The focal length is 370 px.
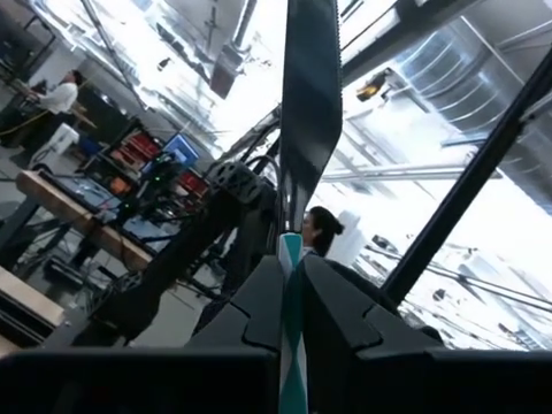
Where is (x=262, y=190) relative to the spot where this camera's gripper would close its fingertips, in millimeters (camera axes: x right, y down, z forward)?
(-22, -40, 339)

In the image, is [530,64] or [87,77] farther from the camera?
[87,77]

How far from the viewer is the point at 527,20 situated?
69.70 inches

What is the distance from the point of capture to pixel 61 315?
659 mm

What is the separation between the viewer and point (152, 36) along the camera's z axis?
460.8 centimetres

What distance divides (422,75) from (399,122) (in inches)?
41.21

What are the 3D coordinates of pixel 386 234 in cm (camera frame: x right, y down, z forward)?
(128.2, 31.4, 437.4)

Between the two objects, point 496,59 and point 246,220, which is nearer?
point 246,220

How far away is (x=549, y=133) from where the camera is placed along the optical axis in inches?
77.44

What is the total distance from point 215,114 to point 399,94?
257.3 centimetres

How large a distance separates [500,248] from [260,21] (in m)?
3.012

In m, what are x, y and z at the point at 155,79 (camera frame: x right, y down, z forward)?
(-1.520, -1.605, 4.646)

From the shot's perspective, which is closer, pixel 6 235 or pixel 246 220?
pixel 246 220

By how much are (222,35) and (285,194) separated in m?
4.326

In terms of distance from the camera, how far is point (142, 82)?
464.2 cm

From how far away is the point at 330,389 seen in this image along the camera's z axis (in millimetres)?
71

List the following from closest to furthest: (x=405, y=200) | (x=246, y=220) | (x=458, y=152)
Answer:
(x=246, y=220) < (x=458, y=152) < (x=405, y=200)

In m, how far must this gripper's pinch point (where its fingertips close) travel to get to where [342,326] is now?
0.044

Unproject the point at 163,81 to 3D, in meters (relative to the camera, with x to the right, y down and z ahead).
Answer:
(-1.420, -1.591, 4.656)

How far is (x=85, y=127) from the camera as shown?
4.535 meters

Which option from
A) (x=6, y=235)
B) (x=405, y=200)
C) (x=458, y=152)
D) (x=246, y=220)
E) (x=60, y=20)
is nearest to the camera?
(x=246, y=220)

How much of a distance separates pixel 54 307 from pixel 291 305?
2.417ft

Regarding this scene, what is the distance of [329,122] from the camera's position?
0.118m

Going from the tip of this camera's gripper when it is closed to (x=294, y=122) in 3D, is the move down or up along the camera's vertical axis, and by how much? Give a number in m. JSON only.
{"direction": "up", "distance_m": 0.046}

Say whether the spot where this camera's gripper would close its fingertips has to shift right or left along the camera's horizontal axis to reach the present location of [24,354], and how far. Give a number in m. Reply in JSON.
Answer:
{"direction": "left", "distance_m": 0.028}

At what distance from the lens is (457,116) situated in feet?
7.159

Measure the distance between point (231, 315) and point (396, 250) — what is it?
14.230 feet
